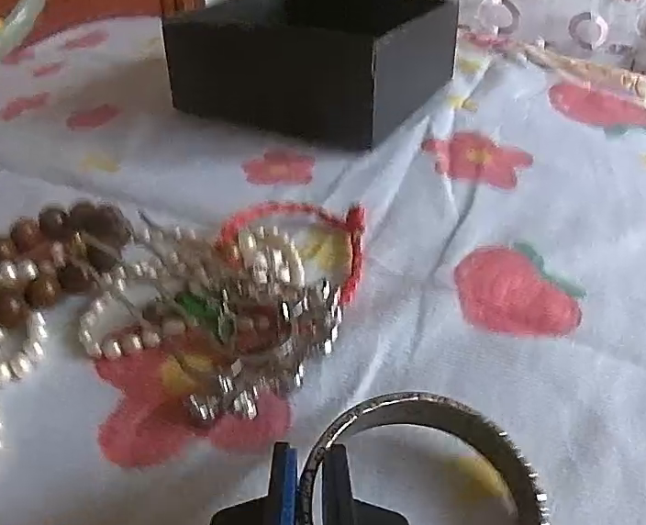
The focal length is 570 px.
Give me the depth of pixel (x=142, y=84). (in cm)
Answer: About 36.0 centimeters from the camera.
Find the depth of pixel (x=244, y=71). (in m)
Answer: 0.276 meters or so.
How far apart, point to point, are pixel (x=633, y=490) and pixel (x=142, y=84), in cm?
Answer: Somewhere around 36.1 centimeters.
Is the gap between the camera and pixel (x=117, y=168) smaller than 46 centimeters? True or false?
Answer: true
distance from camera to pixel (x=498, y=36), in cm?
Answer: I'd say 195.5 centimeters.
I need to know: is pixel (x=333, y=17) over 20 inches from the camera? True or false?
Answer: false
